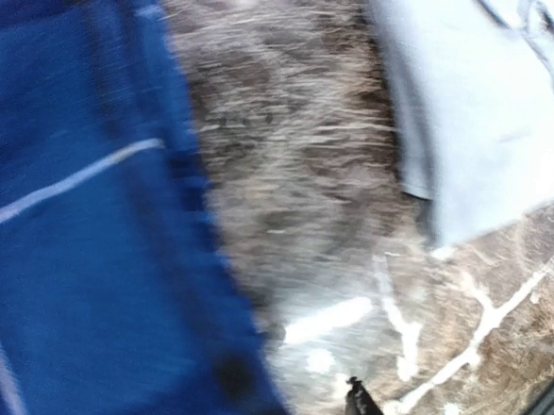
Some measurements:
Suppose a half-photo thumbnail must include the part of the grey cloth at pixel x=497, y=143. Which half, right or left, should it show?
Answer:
Right.
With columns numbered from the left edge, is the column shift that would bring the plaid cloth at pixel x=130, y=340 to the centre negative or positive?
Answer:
Positive.
